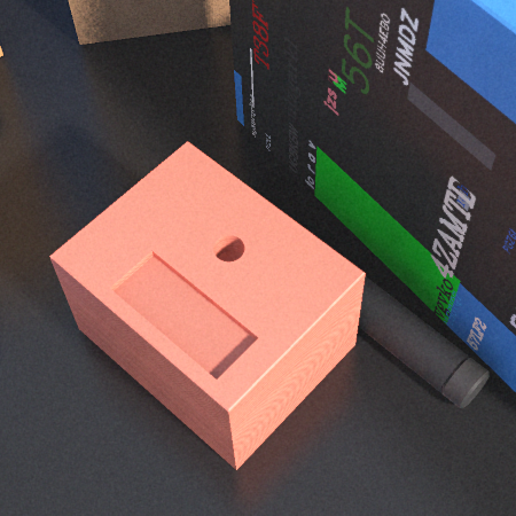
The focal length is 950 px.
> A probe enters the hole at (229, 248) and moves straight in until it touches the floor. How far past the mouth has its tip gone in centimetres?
1.0 cm
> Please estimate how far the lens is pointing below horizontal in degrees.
59 deg
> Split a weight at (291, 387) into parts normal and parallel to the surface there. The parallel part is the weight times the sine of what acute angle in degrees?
90 deg
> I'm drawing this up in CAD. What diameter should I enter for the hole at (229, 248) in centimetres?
1.0 cm
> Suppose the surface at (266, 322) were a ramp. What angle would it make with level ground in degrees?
0 deg
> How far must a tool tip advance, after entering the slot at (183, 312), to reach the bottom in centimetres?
0.3 cm
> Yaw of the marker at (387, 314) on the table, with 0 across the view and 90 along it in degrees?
44 deg
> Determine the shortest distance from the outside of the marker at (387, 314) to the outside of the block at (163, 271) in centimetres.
0.4 cm
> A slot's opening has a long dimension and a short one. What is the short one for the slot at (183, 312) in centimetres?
1.9 cm
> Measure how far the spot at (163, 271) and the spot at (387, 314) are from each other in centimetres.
8.5 cm
